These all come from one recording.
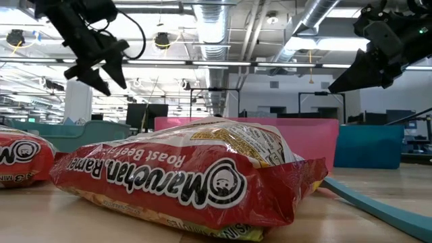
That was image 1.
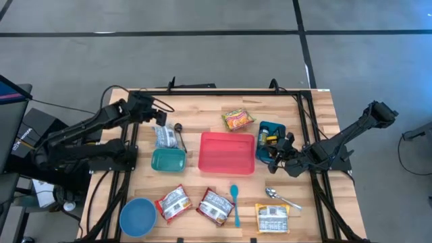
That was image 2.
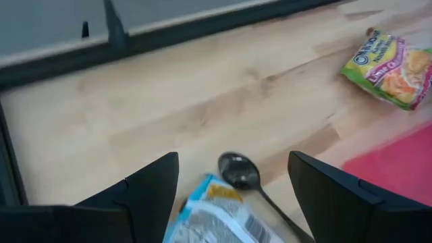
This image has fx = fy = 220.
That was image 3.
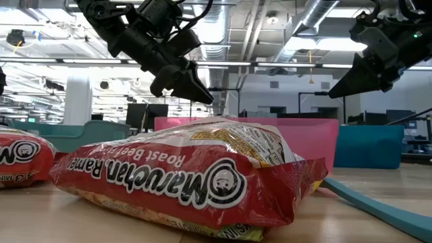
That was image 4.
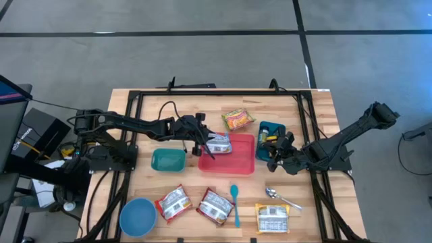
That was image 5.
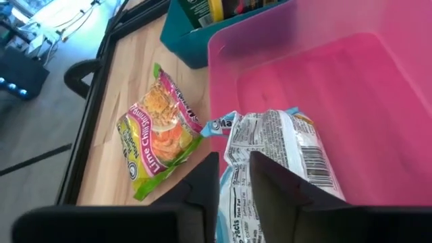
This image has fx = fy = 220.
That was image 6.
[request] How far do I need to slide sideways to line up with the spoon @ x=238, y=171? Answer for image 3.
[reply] Right: 14 millimetres.
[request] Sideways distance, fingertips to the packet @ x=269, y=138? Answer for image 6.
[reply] Right: 27 millimetres.
